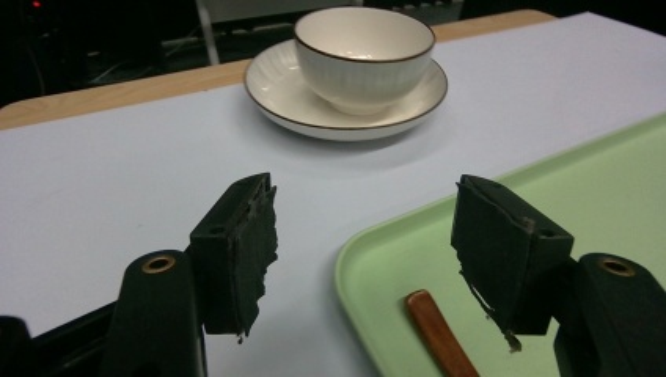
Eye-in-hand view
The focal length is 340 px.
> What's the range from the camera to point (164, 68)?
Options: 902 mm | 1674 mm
1674 mm
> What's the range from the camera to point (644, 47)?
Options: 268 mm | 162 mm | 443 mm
443 mm
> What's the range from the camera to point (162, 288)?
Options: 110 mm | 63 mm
63 mm
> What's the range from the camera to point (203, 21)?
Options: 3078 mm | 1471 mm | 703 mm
1471 mm
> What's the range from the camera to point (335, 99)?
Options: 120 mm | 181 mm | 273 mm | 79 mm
273 mm
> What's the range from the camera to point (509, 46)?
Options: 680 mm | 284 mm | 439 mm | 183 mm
439 mm
